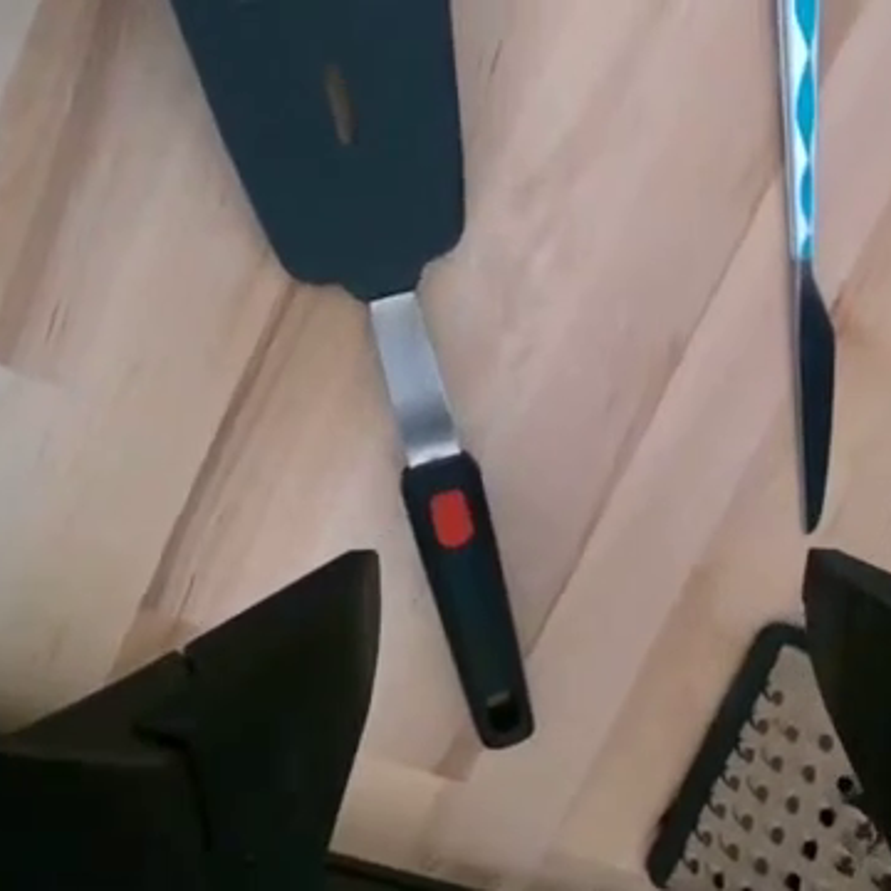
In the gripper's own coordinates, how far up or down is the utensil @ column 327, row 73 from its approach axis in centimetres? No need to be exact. 8 centimetres up
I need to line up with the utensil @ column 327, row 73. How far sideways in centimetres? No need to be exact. 7 centimetres left
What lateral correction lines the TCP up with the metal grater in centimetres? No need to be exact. 8 centimetres right
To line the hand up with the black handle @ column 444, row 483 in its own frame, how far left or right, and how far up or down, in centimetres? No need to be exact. 4 centimetres left; 4 centimetres down
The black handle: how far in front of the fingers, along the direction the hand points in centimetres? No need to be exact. 14 centimetres
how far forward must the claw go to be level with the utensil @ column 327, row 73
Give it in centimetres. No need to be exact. 16 centimetres
